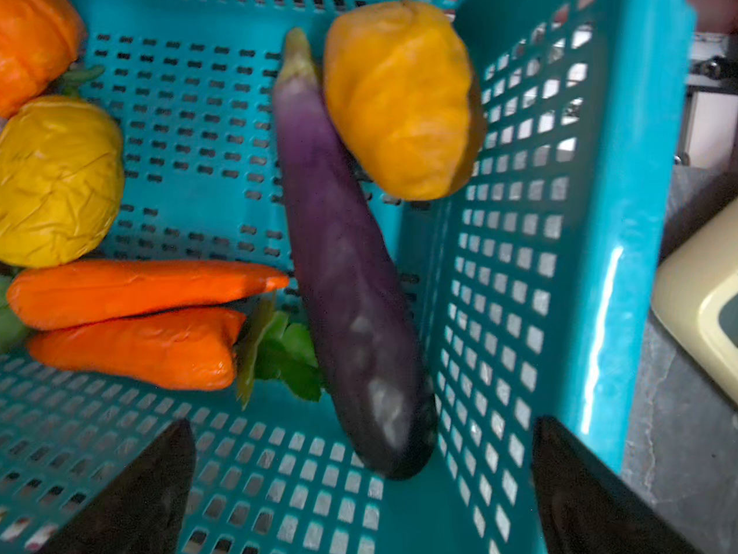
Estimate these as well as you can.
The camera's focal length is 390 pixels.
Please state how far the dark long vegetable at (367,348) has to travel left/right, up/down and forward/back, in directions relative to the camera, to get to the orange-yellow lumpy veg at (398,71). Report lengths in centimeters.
1.2 right, 10.3 up, 0.7 back
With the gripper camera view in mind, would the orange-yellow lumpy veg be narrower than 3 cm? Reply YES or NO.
NO.
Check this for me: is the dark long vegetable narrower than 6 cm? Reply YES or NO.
YES.
